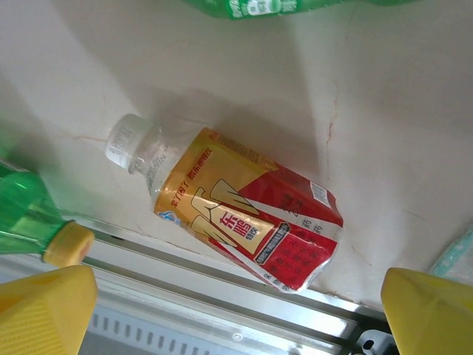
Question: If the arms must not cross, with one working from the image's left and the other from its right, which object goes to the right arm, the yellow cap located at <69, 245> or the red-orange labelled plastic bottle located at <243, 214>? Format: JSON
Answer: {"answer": "the red-orange labelled plastic bottle"}

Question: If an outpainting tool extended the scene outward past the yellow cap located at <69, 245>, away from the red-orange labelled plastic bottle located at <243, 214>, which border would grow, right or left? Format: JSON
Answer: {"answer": "left"}

